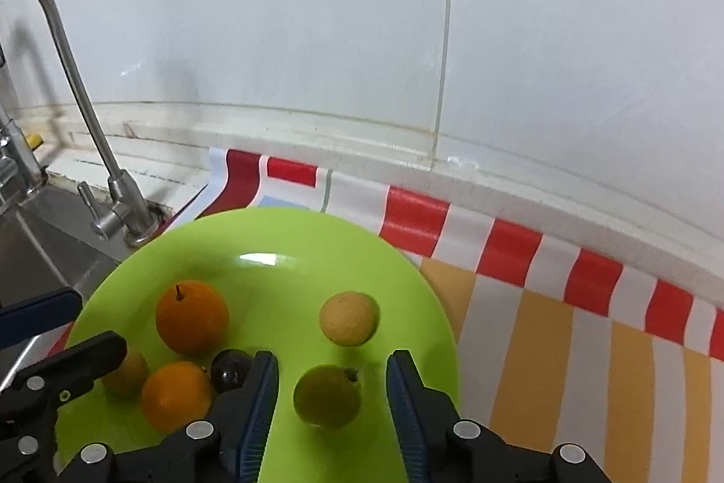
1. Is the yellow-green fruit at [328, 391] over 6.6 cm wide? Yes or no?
no
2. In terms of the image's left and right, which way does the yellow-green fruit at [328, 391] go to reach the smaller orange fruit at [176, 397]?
left
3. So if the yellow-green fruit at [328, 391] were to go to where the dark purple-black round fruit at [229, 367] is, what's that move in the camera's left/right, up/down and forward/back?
left 4.5 cm, then up 0.6 cm, then forward 1.3 cm
